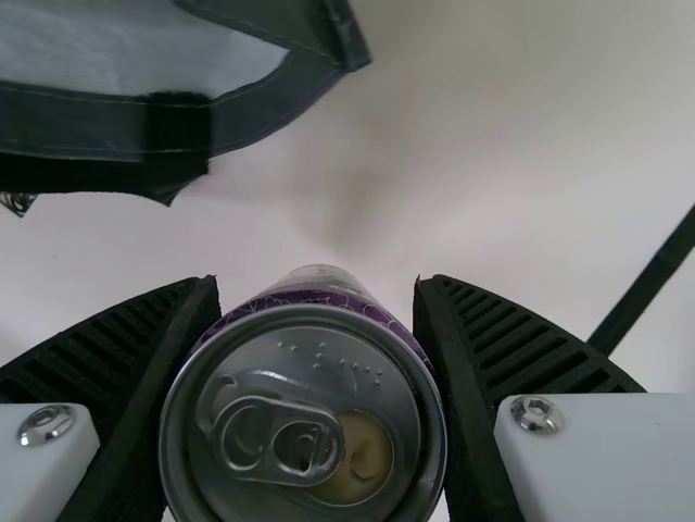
**Question:** In terms of depth, which comes first from the camera: pixel (x=503, y=28) or pixel (x=371, y=346)? Format: JSON
**Answer:** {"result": "pixel (x=371, y=346)"}

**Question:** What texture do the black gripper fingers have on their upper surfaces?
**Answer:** They have a row of parallel raised ridges with grooves between them.

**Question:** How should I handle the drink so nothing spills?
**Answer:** Keep it upright and move it gently, because its top is already open.

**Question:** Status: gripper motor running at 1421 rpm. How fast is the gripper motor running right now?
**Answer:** The gripper motor is running at 1421 rpm.

**Question:** Tell me which of the can at (x=305, y=413) and pixel (x=108, y=283) is more distant from the lens. Format: JSON
**Answer:** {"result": "pixel (x=108, y=283)"}

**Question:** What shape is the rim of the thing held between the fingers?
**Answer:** Round, like a circle

**Question:** How far does pixel (x=118, y=237) lie from the point of view of this shot in centimeters? Format: JSON
**Answer:** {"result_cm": 30.7}

